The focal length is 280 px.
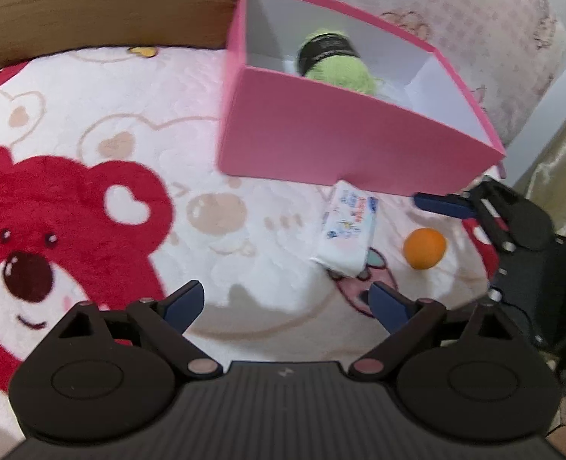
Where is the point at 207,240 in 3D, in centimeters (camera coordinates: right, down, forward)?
(-5.8, 0.8, 21.1)

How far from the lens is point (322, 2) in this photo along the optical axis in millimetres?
253

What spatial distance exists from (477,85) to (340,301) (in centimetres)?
46.8

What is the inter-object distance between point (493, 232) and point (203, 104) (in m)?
0.29

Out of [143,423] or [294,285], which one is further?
[294,285]

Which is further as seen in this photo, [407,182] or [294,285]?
[407,182]

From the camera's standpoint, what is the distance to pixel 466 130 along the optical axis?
28.2 cm

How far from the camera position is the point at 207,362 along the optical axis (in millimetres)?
64

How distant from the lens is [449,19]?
0.931ft

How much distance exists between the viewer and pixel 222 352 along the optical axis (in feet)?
0.58

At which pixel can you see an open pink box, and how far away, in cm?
(338, 144), 21.1 cm

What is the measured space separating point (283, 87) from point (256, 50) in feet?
0.73

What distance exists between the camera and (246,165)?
227 mm

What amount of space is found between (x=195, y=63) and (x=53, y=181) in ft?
0.69

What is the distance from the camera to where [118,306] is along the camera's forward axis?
166 mm

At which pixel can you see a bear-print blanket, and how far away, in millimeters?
[92, 144], 205 millimeters

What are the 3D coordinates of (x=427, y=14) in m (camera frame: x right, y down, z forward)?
(0.213, -0.313, 0.283)

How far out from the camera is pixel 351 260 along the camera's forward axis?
0.22 meters

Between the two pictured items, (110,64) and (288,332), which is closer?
(288,332)
